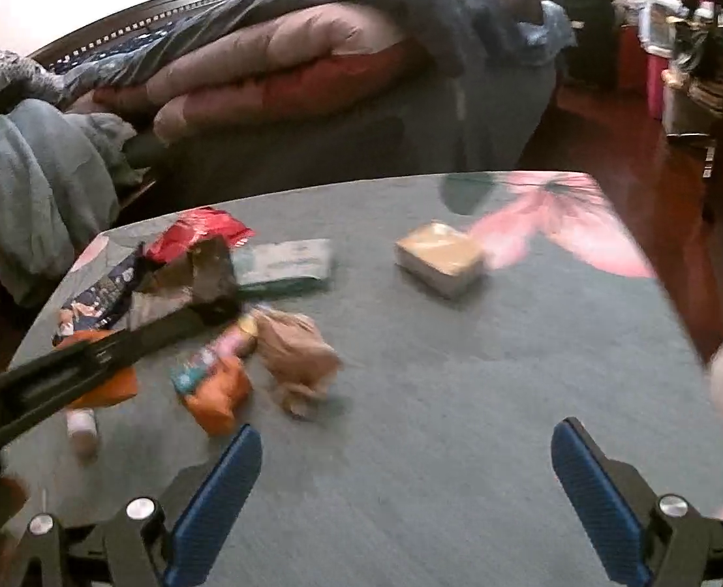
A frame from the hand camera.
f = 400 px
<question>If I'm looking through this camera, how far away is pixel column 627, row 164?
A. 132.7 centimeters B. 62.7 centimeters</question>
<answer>A. 132.7 centimeters</answer>
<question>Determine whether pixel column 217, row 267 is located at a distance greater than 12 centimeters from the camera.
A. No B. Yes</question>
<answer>B. Yes</answer>
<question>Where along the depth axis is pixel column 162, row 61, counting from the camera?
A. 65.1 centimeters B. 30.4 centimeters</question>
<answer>A. 65.1 centimeters</answer>
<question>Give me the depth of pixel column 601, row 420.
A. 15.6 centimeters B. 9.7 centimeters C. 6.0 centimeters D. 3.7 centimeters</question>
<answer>A. 15.6 centimeters</answer>
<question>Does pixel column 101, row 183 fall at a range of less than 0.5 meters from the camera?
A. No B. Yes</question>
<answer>A. No</answer>
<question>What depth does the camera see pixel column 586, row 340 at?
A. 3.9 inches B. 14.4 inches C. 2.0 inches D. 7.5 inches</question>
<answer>D. 7.5 inches</answer>
